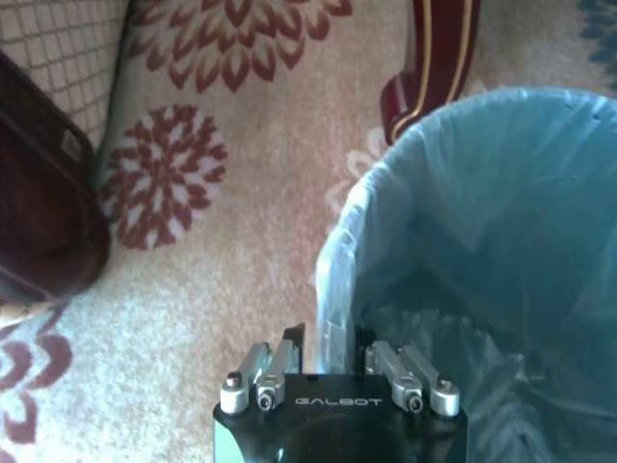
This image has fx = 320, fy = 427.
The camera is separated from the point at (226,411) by 137mm.
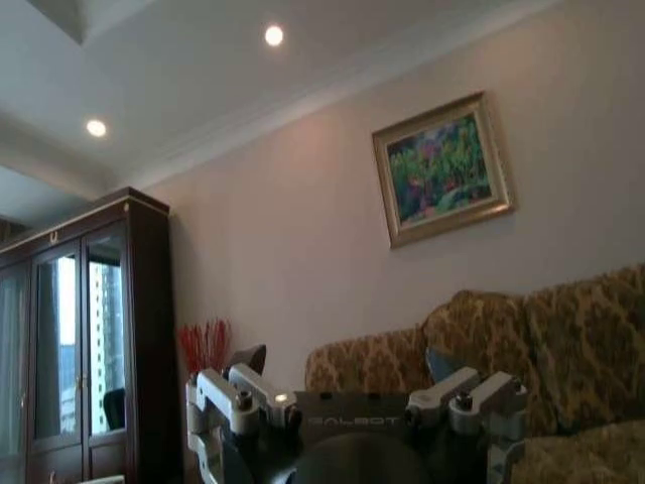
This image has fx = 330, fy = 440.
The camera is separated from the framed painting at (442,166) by 2246mm.
